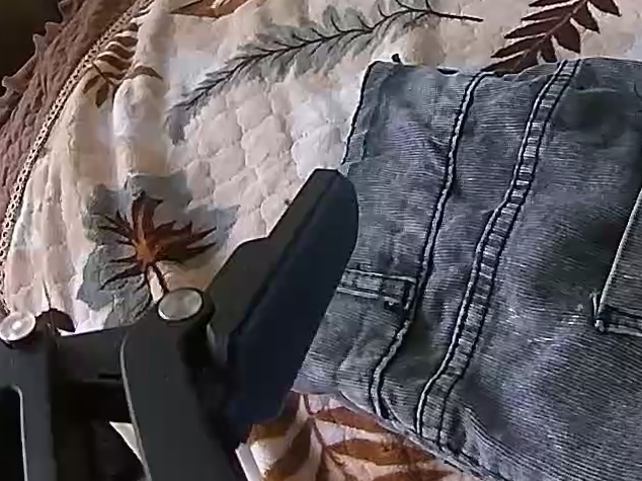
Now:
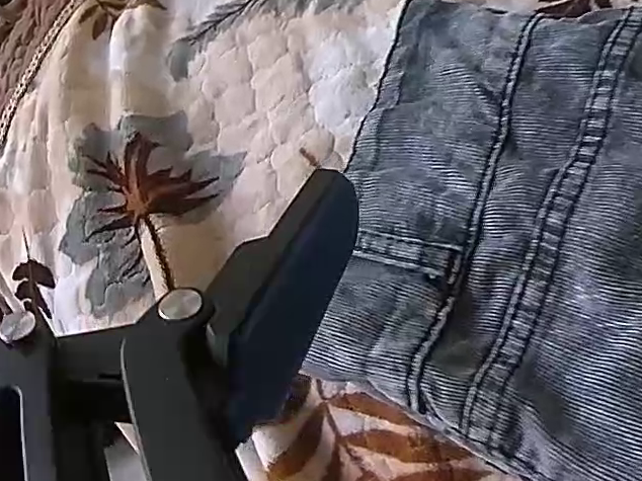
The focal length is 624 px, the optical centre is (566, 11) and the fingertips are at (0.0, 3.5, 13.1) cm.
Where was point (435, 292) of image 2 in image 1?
[393, 317]
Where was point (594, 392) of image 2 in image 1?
[523, 396]
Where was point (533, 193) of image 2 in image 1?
[472, 231]
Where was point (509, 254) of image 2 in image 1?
[454, 283]
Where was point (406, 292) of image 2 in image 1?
[369, 317]
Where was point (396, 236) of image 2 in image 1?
[361, 271]
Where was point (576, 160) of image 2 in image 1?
[508, 202]
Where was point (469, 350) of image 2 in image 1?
[423, 364]
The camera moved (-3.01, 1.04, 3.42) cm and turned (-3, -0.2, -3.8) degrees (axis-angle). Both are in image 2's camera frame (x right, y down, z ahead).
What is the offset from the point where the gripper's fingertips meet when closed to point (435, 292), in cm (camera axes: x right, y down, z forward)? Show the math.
Match in image 1: (393, 317)
Lens distortion: too large to triangulate
Depth ≈ 18.4 cm
Right of the camera ≈ -4.3 cm
Down from the camera ≈ 9.1 cm
From the fingertips = (right, down, depth) − fingertips = (-4.3, 9.1, 18.4) − (0.0, 3.5, 13.1) = (-4.3, 5.6, 5.3) cm
Between the fingers? no
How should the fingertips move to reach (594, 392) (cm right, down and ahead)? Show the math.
Match in image 1: (523, 396)
Lens distortion: too large to triangulate
Depth ≈ 15.4 cm
Right of the camera ≈ 0.8 cm
Down from the camera ≈ 10.9 cm
From the fingertips = (right, down, depth) − fingertips = (0.8, 10.9, 15.4) − (0.0, 3.5, 13.1) = (0.8, 7.4, 2.3) cm
Between the fingers? no
